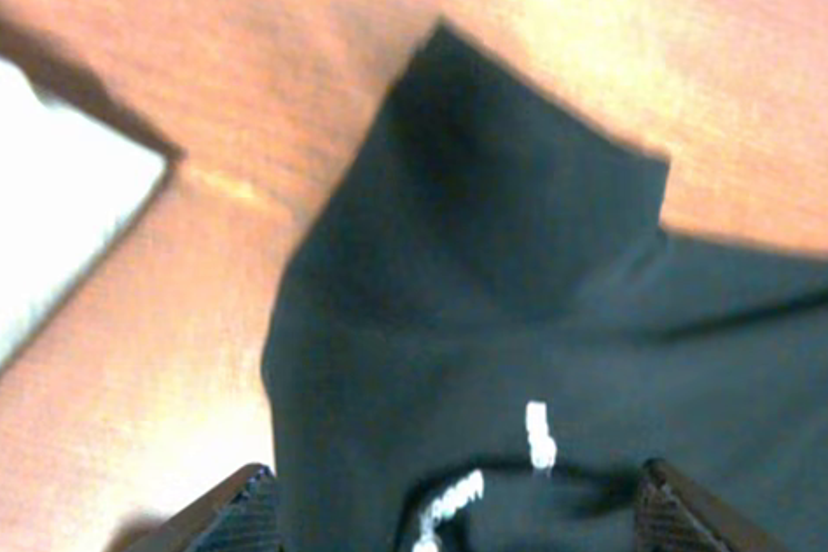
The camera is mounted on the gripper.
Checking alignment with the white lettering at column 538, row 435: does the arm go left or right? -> Right.
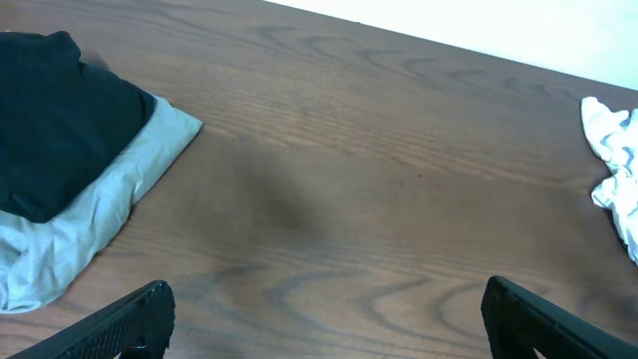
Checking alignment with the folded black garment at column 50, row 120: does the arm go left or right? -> Left.
